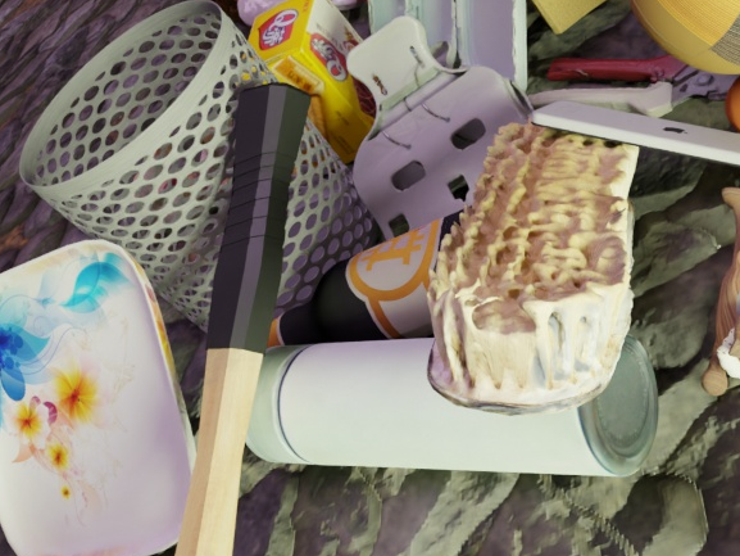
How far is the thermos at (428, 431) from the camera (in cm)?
59.7
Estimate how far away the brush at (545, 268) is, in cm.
56.4
